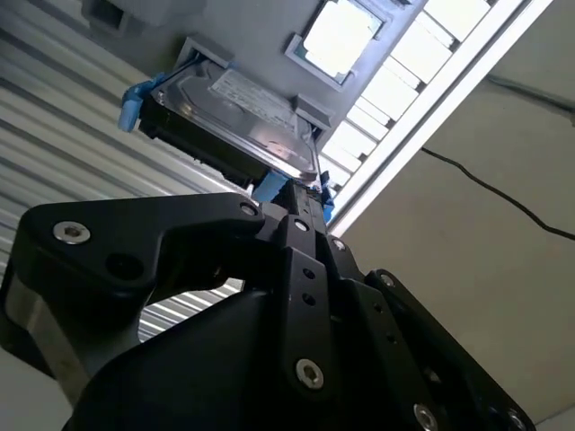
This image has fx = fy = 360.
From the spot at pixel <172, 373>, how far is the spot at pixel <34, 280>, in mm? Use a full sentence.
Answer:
The actual distance between the spot at pixel <172, 373> and the spot at pixel <34, 280> is close to 32 millimetres.
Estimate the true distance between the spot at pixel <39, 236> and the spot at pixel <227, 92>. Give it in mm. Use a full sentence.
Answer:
The real-world distance between the spot at pixel <39, 236> and the spot at pixel <227, 92> is approximately 174 millimetres.
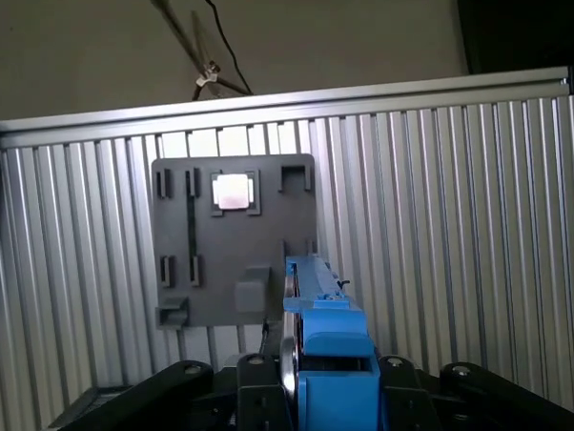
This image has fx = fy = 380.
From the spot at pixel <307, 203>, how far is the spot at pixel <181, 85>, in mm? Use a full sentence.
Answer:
The actual distance between the spot at pixel <307, 203> and the spot at pixel <181, 85> is close to 978 millimetres.
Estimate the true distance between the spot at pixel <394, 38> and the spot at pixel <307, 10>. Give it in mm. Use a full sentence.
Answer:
The real-world distance between the spot at pixel <394, 38> and the spot at pixel <307, 10> is approximately 312 millimetres.
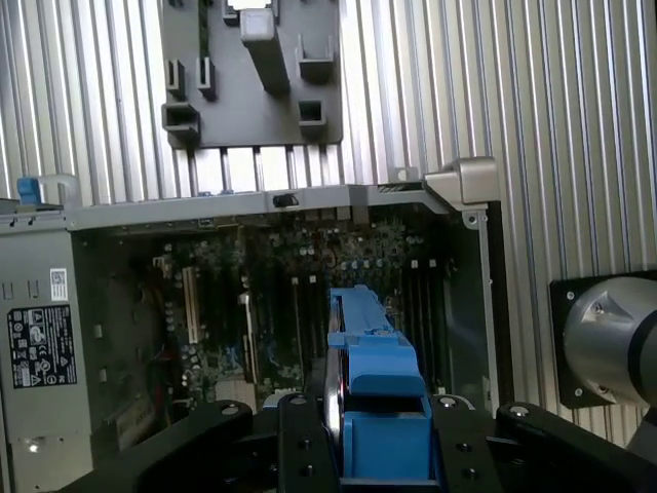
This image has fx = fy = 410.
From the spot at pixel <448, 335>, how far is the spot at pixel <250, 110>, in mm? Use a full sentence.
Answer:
The actual distance between the spot at pixel <448, 335> and the spot at pixel <250, 110> is close to 349 millimetres.
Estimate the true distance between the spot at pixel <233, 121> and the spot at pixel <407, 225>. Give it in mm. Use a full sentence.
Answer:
The real-world distance between the spot at pixel <233, 121> and the spot at pixel <407, 225> is approximately 237 millimetres.
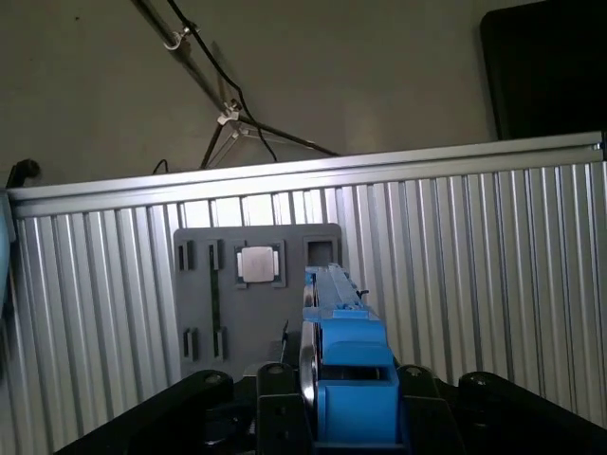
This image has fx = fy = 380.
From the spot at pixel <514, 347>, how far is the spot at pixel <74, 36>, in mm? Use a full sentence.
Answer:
The actual distance between the spot at pixel <514, 347> and the spot at pixel <74, 36> is close to 1537 millimetres.
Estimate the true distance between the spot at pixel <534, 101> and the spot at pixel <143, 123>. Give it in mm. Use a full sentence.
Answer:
The real-world distance between the spot at pixel <534, 101> and the spot at pixel <143, 123> is approximately 1266 millimetres.
